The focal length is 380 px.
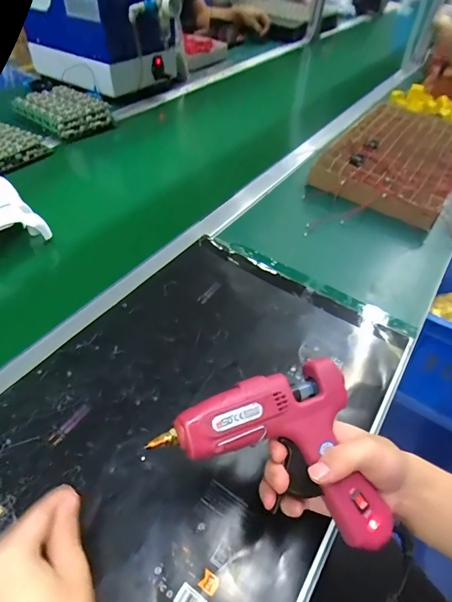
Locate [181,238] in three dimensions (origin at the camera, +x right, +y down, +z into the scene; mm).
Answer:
(-75, -106, 649)

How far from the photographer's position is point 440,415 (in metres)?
0.937

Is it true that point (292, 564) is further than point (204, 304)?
No

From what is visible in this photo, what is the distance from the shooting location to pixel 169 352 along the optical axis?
0.483m

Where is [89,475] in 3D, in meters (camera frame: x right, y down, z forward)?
(-0.134, 0.172, 0.376)

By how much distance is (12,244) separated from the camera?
61.5cm

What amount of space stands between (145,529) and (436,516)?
25.8cm

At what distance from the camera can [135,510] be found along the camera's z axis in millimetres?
355

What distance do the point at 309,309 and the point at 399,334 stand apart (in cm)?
12.9

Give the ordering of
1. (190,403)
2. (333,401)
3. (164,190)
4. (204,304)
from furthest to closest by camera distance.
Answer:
(164,190), (204,304), (190,403), (333,401)

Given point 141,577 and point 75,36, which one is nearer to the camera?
point 141,577

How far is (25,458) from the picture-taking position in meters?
0.380

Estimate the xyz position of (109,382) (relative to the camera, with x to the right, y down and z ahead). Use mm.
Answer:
(-136, 96, 447)

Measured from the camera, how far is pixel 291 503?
1.009 feet

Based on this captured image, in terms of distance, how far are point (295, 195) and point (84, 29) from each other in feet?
2.162

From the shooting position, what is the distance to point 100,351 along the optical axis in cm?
47.3

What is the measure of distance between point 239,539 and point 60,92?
1032 mm

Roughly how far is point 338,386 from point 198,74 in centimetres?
126.2

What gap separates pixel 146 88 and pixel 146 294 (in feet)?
2.672

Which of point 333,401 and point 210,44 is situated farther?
point 210,44

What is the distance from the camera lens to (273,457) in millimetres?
302

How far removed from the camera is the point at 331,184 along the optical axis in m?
0.764

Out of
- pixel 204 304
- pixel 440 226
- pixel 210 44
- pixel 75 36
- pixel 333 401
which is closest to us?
pixel 333 401
